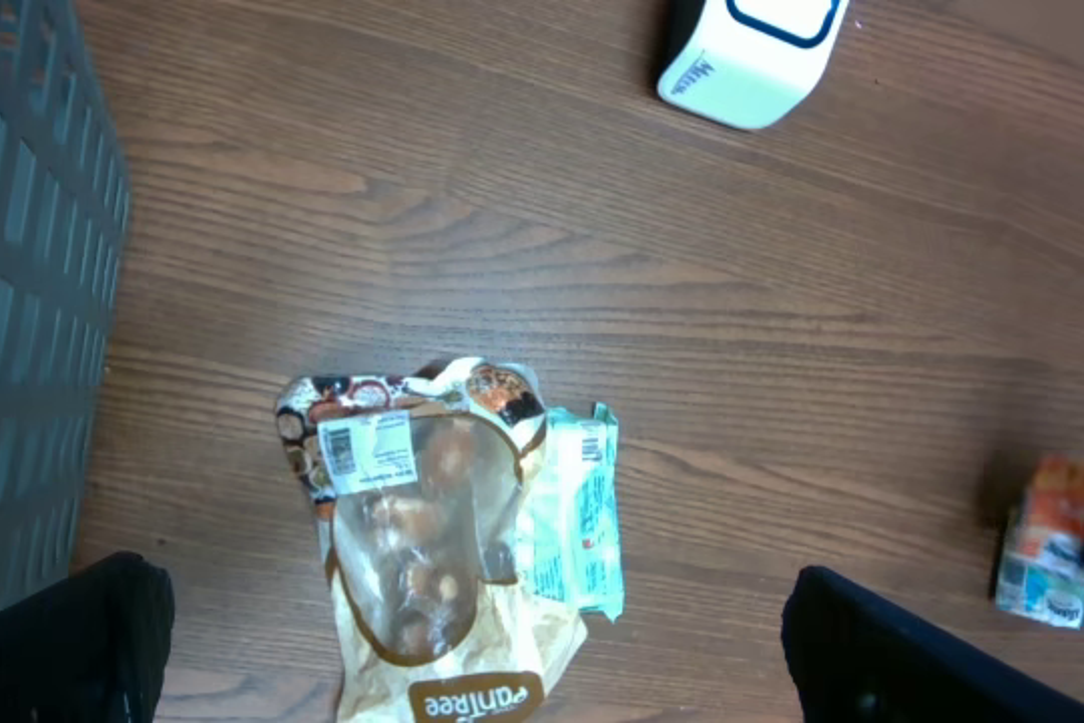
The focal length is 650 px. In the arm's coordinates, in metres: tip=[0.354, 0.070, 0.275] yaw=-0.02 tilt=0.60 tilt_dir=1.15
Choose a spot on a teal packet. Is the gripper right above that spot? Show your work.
Teal packet: pixel (565, 533)
Where the gripper would land: (343, 471)
Gap right in the picture ≈ 0.126 m
Gap up in the picture ≈ -0.035 m
Picture right, in the arm's axes = (cos(yaw), sin(yaw)) = (cos(-0.02), sin(-0.02)) = (1.000, -0.020)
Picture up, in the arm's axes = (-sin(yaw), cos(yaw)) = (0.020, 1.000)
Move = gap right · picture right + gap up · picture up = 0.126 · (1.000, -0.020) + (-0.035) · (0.020, 1.000) = (0.125, -0.038) m
Target = tip + move = (0.354, 0.070) + (0.125, -0.038) = (0.479, 0.032) m
Length of the move = √(0.125² + (-0.038)²) = 0.131 m
Lined up (within 0.02 m)? 0.131 ≥ 0.02, so no
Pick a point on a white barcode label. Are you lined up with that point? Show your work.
White barcode label: pixel (364, 442)
Where the gripper would land: (343, 471)
Gap right in the picture ≈ 0.010 m
Gap up in the picture ≈ 0.015 m
Picture right, in the arm's axes = (cos(yaw), sin(yaw)) = (cos(-0.02), sin(-0.02)) = (1.000, -0.020)
Picture up, in the arm's axes = (-sin(yaw), cos(yaw)) = (0.020, 1.000)
Move = gap right · picture right + gap up · picture up = 0.010 · (1.000, -0.020) + 0.015 · (0.020, 1.000) = (0.010, 0.015) m
Target = tip + move = (0.354, 0.070) + (0.010, 0.015) = (0.364, 0.085) m
Length of the move = √(0.010² + 0.015²) = 0.018 m
Lined up (within 0.02 m)? 0.018 < 0.02, so yes
